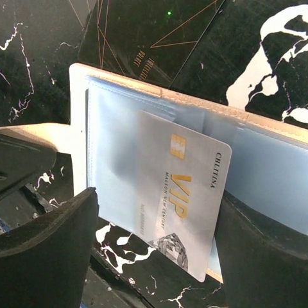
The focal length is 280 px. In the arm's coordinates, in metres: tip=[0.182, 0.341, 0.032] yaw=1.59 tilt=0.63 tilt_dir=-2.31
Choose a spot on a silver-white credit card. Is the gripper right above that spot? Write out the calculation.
Silver-white credit card: pixel (177, 192)
Where the gripper would land: (158, 187)
Gap right in the image ≈ 0.012 m
Gap up in the image ≈ 0.002 m
Image right, in the arm's axes = (cos(yaw), sin(yaw)) = (cos(1.59), sin(1.59)) = (-0.019, 1.000)
Image up, in the arm's axes = (-sin(yaw), cos(yaw)) = (-1.000, -0.019)
Move = gap right · image right + gap up · image up = 0.012 · (-0.019, 1.000) + 0.002 · (-1.000, -0.019) = (-0.002, 0.012) m
Target = tip + move = (0.182, 0.341) + (-0.002, 0.012) = (0.180, 0.353) m
Distance to move = √((-0.002)² + 0.012²) = 0.012 m
Lined up (within 0.02 m)? 0.012 < 0.02, so yes
